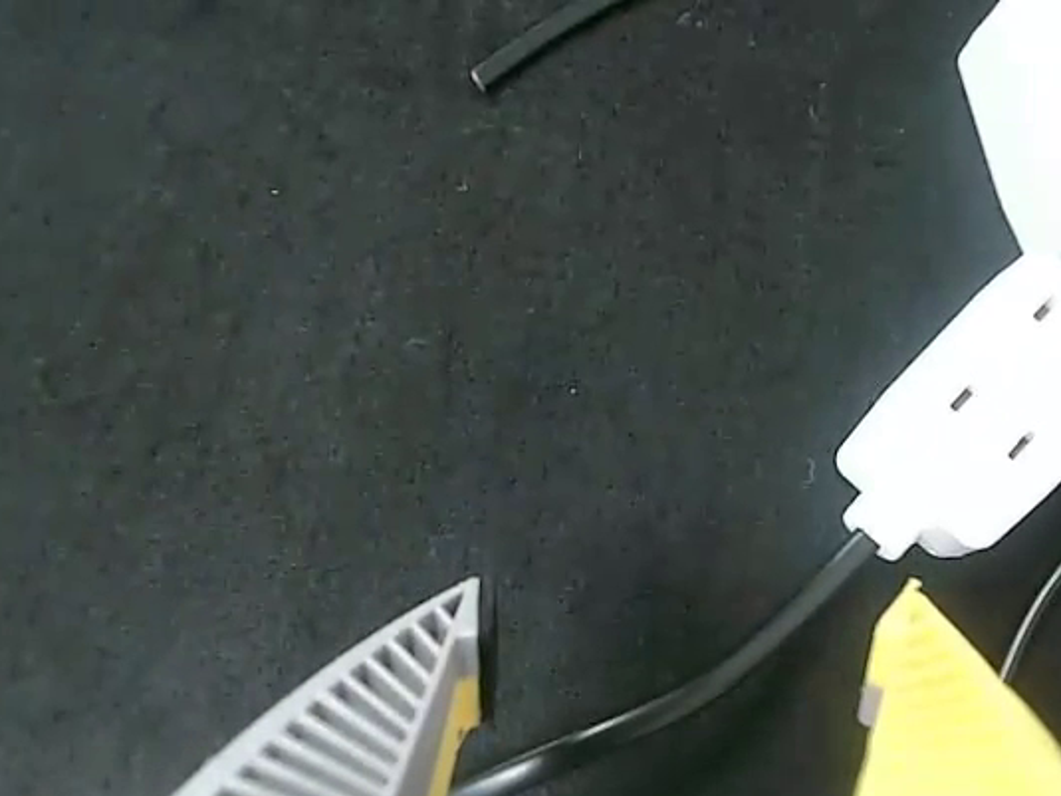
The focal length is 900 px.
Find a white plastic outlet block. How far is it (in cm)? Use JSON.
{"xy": [1026, 378], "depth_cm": 15.3}
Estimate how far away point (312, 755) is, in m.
0.094
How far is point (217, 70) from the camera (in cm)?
19.4
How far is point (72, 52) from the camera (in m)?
0.197
